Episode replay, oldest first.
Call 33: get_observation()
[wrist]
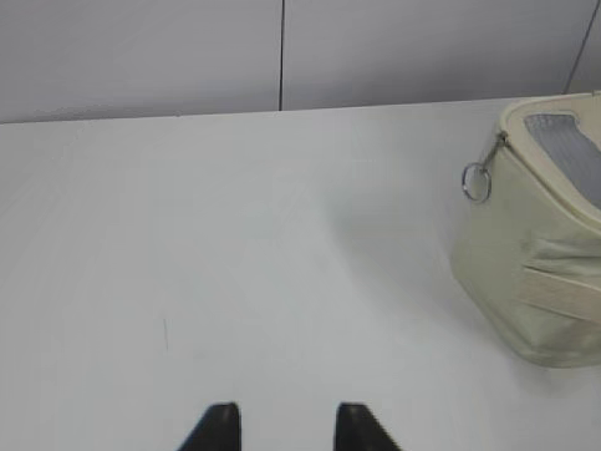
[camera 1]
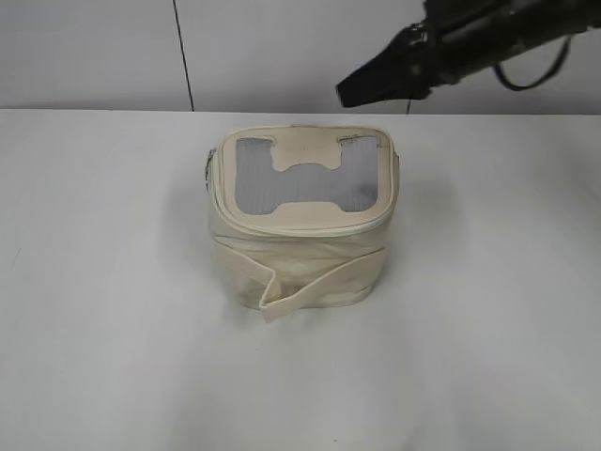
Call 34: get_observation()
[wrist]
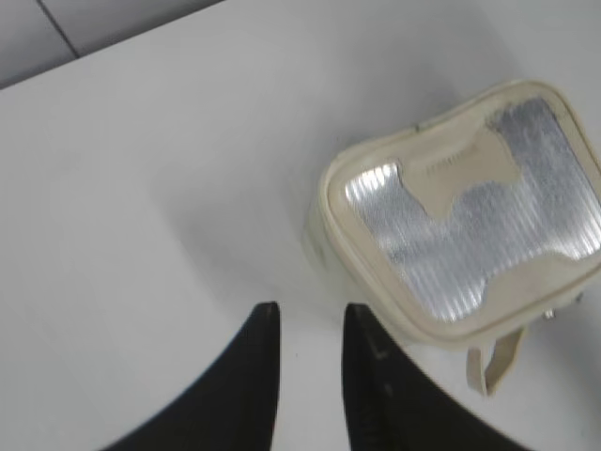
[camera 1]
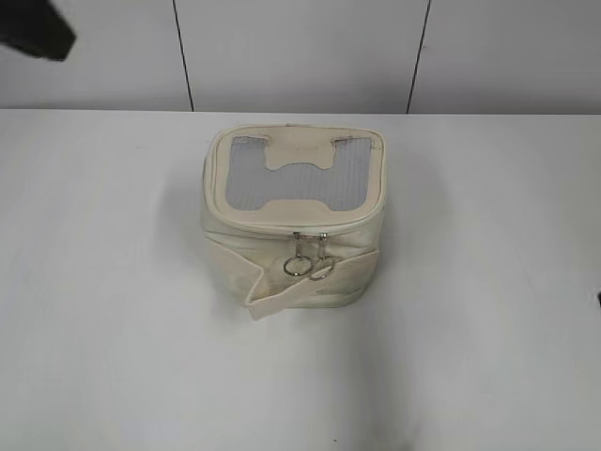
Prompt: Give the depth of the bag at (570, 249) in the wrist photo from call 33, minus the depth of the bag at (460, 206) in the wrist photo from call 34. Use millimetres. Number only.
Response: 81

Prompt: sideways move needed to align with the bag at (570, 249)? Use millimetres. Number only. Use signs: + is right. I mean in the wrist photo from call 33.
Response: +173

